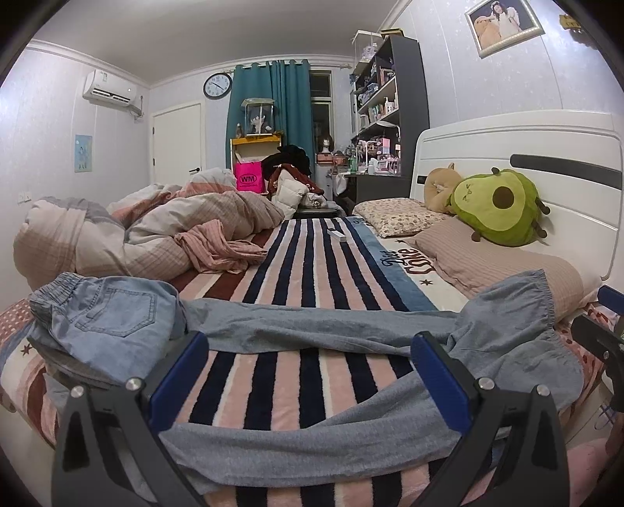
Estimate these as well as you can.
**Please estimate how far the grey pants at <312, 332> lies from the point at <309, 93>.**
124.7 inches.

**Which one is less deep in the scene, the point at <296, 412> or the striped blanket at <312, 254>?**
The point at <296, 412>.

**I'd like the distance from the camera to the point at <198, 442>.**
7.2 inches.

